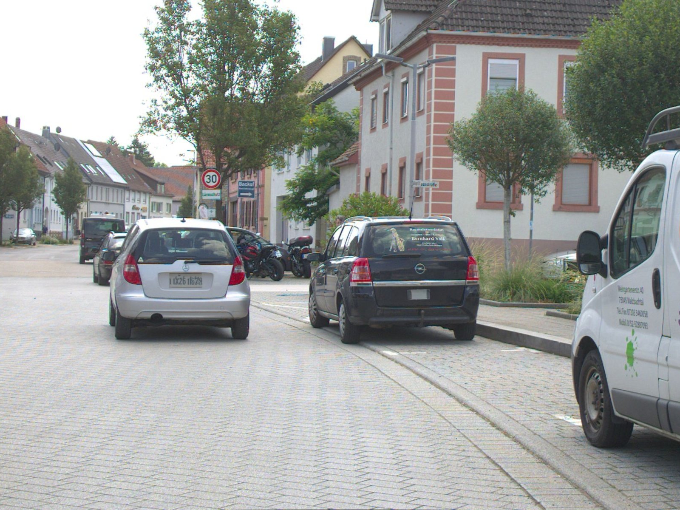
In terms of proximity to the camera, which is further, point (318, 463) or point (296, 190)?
point (296, 190)

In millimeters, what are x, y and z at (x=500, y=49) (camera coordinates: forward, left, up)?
(42194, -4630, 5917)

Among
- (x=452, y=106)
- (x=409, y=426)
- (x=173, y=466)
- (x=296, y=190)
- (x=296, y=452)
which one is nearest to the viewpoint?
(x=173, y=466)

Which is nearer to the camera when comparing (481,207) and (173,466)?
(173,466)

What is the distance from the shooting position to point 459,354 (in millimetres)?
16797

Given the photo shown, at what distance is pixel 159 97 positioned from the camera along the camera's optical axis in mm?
43732

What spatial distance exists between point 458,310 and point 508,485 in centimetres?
941

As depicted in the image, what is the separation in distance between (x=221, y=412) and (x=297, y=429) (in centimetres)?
125

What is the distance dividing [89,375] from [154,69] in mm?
31939

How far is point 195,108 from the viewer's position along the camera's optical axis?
44444 millimetres

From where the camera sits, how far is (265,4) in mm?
43647

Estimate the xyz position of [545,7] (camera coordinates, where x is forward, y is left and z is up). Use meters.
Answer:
(43.03, -6.06, 7.27)

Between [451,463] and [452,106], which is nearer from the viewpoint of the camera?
[451,463]

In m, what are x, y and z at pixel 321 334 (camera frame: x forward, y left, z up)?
(19.87, 0.26, -1.08)

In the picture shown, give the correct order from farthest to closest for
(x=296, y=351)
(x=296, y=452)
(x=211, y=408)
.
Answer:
1. (x=296, y=351)
2. (x=211, y=408)
3. (x=296, y=452)

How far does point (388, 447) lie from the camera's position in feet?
32.7

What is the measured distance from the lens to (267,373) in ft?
49.2

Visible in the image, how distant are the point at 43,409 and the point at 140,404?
81 centimetres

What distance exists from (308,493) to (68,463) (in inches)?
70.3

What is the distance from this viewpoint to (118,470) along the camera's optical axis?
906 cm

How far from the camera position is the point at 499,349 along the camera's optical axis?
17.5 meters

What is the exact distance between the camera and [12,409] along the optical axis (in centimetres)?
1198

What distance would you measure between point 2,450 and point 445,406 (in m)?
3.89
